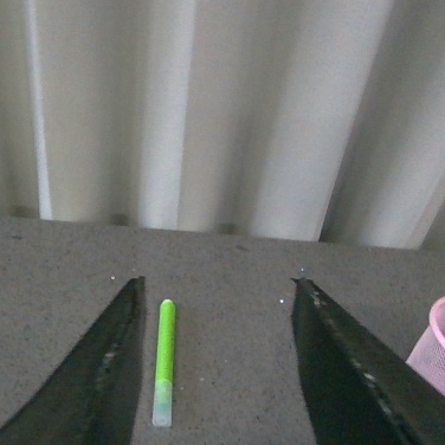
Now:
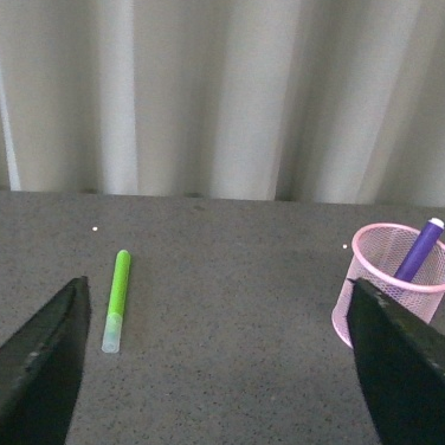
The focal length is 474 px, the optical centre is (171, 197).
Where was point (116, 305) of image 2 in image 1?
[164, 370]
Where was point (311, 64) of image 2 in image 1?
[373, 103]
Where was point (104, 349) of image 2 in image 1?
[155, 423]
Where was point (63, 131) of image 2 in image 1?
[100, 160]
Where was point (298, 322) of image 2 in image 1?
hidden
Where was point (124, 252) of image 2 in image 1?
[168, 302]
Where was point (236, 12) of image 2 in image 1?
[300, 47]
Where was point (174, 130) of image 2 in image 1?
[220, 165]
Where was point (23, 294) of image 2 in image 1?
[61, 348]
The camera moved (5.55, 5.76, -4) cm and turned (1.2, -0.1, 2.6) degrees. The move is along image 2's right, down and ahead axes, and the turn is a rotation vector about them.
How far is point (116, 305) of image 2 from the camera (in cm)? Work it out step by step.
In image 1: (164, 370)
Lens distortion: small
With the camera's turn undone = (164, 370) rotated by (-1.2, 0.1, -2.6) degrees = (173, 381)
Parallax in y = 381 - 305 = 76 px
Pixels from centre = 381 - 197 = 184 px
Depth = (focal length · move down - pixels from centre · move ahead) / parallax = (474 · 5.76 - 184 · (-4)) / 76 = (2730.24 - (-736)) / 76 = 3466.24 / 76 = 45.6 cm
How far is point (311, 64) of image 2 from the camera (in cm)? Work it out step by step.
In image 1: (373, 103)
Lens distortion: small
With the camera's turn undone = (373, 103) rotated by (-1.2, 0.1, -2.6) degrees = (369, 104)
Parallax in x = 369 - 311 = 58 px
Pixels from centre = 369 - 171 = 198 px
Depth = (focal length · move right - pixels from centre · move ahead) / parallax = (474 · 5.55 - 198 · (-4)) / 58 = (2630.7 - (-792)) / 58 = 3422.7 / 58 = 59.0 cm
